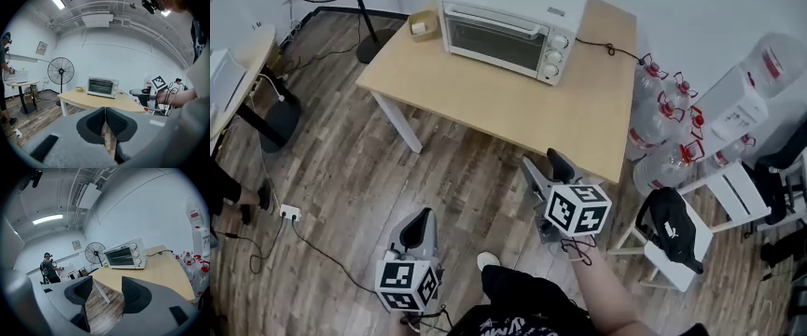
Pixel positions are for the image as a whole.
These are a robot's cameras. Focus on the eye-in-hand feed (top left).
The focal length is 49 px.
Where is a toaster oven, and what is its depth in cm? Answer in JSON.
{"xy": [101, 87], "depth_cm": 68.0}
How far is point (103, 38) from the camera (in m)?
1.423
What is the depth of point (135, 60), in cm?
140.6
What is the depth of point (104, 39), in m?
1.425
